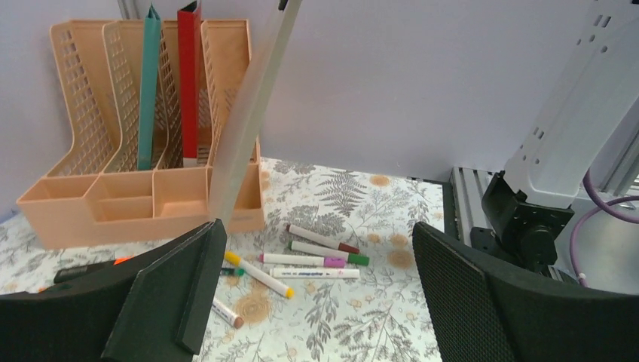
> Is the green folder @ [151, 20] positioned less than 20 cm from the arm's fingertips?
Nope
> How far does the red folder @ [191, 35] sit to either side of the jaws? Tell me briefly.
Around 17.1 cm left.
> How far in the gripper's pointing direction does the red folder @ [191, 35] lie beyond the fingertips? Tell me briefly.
Around 34.6 cm to go.
